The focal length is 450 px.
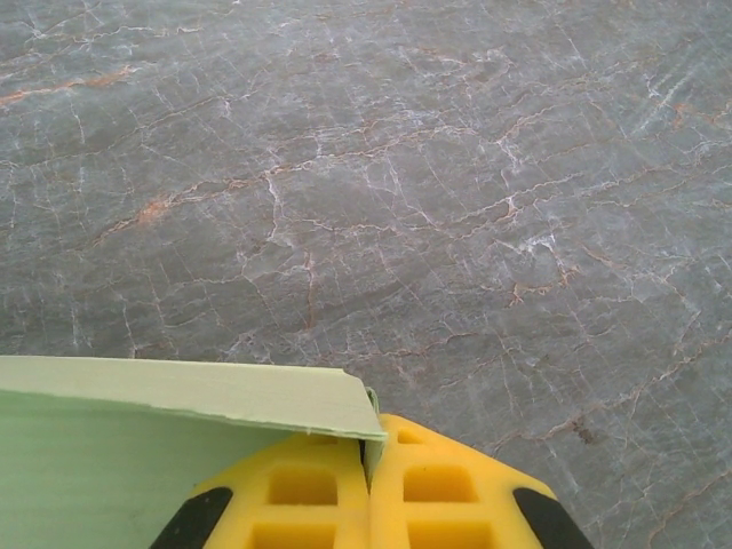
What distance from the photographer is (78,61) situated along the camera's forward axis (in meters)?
0.265

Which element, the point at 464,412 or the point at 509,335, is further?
the point at 509,335

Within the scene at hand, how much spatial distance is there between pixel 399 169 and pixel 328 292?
0.089m

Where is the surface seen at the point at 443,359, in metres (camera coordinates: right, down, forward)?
(0.035, 0.042, 0.214)

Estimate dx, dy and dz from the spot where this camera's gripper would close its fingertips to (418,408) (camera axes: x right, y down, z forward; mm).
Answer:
(21, 27, 108)

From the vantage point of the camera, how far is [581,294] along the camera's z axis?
0.241 metres

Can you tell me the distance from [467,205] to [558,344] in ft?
0.297

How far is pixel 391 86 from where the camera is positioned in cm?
29.2

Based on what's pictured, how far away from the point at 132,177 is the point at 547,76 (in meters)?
0.281

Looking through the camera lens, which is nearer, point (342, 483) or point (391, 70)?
point (342, 483)

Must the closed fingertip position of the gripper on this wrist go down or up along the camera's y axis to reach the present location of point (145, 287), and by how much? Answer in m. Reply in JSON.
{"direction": "up", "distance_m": 0.027}

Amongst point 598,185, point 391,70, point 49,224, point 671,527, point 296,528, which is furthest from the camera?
point 391,70

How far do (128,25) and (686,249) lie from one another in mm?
374

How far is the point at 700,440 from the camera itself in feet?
0.699

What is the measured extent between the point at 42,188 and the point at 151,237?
6.3 cm

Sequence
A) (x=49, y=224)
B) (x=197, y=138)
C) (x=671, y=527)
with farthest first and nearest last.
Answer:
(x=197, y=138), (x=49, y=224), (x=671, y=527)

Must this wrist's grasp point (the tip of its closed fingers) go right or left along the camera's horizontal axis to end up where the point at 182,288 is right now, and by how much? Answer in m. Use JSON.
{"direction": "left", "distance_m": 0.090}

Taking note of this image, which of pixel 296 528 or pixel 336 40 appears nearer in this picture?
pixel 296 528

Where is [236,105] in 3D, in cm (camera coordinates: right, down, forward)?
(-8.1, -9.9, 26.7)

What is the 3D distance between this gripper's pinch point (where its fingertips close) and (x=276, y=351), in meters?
0.119

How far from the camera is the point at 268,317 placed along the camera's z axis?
0.211 m

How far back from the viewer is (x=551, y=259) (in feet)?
0.814

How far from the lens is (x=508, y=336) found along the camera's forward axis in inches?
8.80

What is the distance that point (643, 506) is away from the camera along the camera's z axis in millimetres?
196

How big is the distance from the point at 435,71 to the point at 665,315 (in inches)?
8.18

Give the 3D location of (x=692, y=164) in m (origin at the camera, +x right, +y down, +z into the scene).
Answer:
(0.217, -0.072, 0.299)

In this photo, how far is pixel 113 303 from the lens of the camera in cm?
20.4
